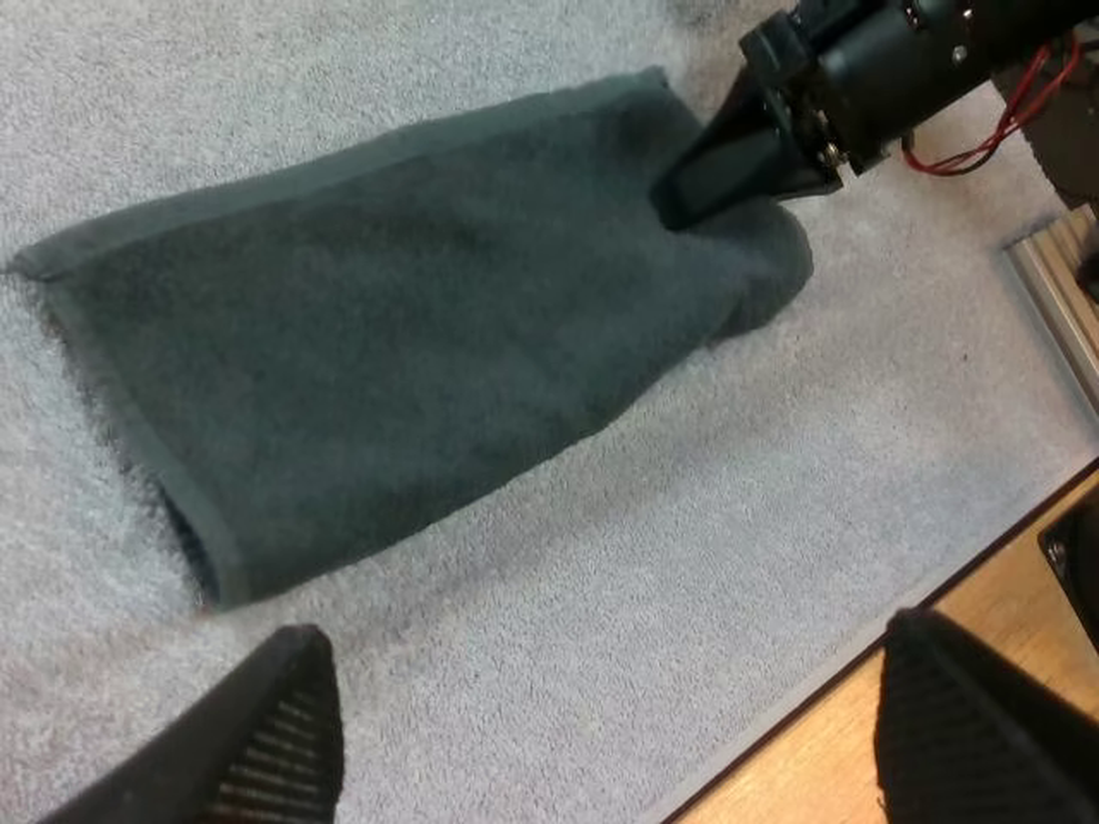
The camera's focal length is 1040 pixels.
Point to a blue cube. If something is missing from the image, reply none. none
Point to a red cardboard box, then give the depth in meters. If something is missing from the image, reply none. none
